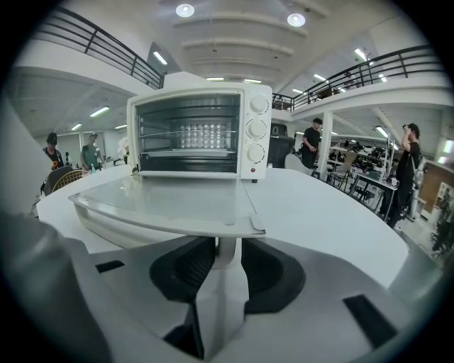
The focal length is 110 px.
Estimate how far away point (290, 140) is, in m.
1.162
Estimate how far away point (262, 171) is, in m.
0.289
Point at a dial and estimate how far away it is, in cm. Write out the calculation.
Pixel: (256, 153)
Edges: (249, 146), (261, 159)
Apparent span = √((261 − 249)² + (159 − 146)²) = 18 px
Actual span ≈ 4.7 cm
Distance from the camera = focal length × actual span ÷ apparent span = 110 × 4.7 ÷ 18 = 28.7 cm
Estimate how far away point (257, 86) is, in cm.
20.9
